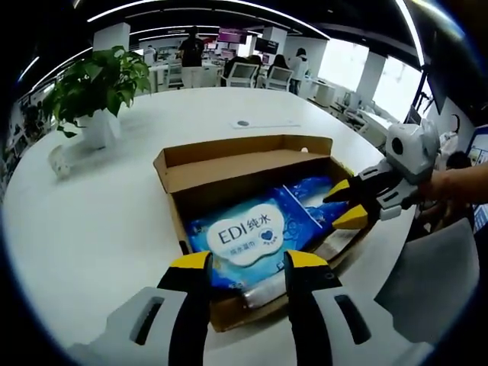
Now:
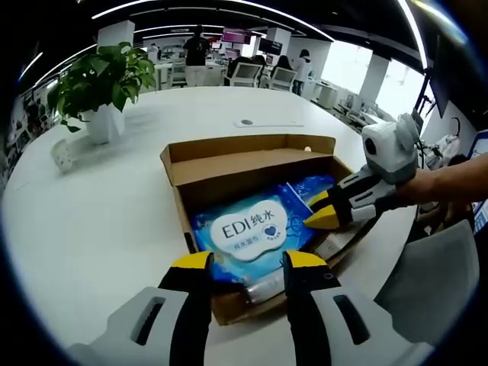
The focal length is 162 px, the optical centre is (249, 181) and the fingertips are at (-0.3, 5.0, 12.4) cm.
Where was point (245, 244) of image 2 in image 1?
[241, 249]
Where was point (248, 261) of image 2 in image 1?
[245, 267]
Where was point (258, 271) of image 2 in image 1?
[255, 276]
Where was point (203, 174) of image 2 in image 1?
[198, 180]
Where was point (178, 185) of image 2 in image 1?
[172, 192]
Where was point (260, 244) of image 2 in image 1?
[257, 249]
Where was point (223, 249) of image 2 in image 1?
[220, 255]
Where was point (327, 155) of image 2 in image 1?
[324, 156]
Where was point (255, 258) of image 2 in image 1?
[252, 263]
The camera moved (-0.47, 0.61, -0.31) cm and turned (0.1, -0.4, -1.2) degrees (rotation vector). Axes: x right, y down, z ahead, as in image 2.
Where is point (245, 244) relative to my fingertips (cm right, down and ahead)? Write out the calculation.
Match in image 1: (241, 249)
Lens distortion: small
Without the rotation = (241, 249) rotated by (-0.1, 0.4, 1.2) degrees = (241, 249)
Parallax in y = 249 - 244 = 5 px, too small to triangulate
Depth by eye: about 19.4 cm
Right of the camera: about -0.6 cm
Down from the camera: about 7.9 cm
From the fingertips = (right, down, depth) - fingertips = (-0.6, 7.9, 19.4) - (-0.3, 5.0, 12.4) = (-0.3, 2.9, 7.0) cm
Would the fingertips close on that exact spot? no
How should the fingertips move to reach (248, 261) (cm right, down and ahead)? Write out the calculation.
Match in image 1: (245, 267)
Lens distortion: small
Without the rotation = (245, 267) rotated by (-0.1, 0.4, 1.2) degrees = (244, 267)
Parallax in y = 267 - 261 = 6 px, too small to triangulate
Depth by eye: about 18.3 cm
Right of the camera: about -0.1 cm
Down from the camera: about 9.9 cm
From the fingertips = (right, down, depth) - fingertips = (-0.1, 9.9, 18.3) - (-0.3, 5.0, 12.4) = (0.2, 4.9, 5.9) cm
Would the fingertips close on that exact spot? no
